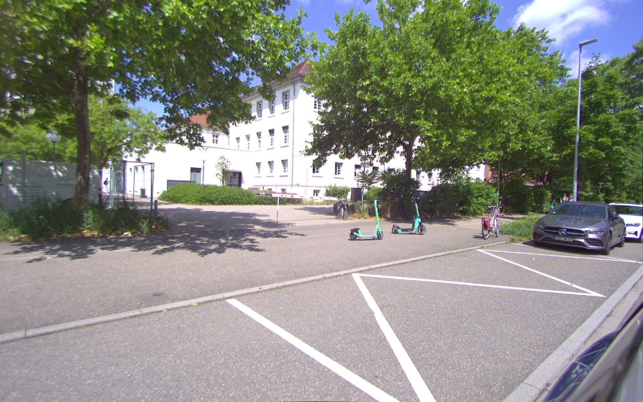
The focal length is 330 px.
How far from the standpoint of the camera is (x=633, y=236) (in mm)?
12437

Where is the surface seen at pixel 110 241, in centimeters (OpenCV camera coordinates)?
(-465, 96, 748)

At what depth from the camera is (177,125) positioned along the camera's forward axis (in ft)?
41.3

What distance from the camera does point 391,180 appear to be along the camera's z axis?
15.4 metres

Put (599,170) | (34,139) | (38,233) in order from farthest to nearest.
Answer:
(34,139) > (599,170) > (38,233)

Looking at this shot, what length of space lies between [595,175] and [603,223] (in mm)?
10700

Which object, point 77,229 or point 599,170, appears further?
point 599,170

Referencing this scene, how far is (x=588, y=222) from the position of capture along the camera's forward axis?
9289 mm

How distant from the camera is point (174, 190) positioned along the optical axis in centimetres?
2516

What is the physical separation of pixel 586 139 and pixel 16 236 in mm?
20989

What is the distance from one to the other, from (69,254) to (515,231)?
1361cm

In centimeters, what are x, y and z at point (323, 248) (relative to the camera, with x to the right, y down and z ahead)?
(14, 115, 786)

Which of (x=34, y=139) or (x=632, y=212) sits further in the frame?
(x=34, y=139)

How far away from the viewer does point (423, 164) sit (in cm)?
3159

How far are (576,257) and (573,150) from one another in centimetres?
1289

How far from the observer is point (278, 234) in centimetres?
976

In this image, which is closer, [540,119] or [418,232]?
[418,232]

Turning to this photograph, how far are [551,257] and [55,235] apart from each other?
1187 centimetres

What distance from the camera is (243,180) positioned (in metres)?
36.7

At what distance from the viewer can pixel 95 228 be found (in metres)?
8.32

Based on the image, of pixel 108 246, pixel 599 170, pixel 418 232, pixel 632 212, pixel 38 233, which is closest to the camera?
pixel 108 246

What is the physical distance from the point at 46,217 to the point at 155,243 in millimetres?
2826

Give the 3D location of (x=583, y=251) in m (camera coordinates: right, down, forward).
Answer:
(7.59, 1.48, 9.47)
